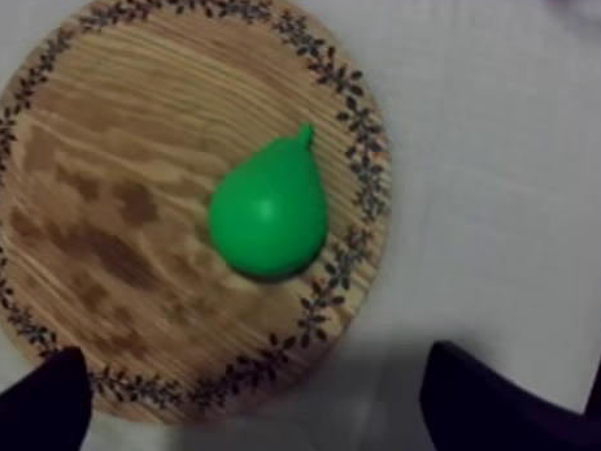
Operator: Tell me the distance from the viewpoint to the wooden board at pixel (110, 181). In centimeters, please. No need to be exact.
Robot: about 35cm
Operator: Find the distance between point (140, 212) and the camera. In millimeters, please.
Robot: about 348mm
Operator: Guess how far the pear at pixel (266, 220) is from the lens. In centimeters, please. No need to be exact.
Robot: about 27cm
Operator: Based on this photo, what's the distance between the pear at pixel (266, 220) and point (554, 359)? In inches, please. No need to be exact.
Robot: about 8in
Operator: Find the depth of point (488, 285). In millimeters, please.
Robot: about 311mm
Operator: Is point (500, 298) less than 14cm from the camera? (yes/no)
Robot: no
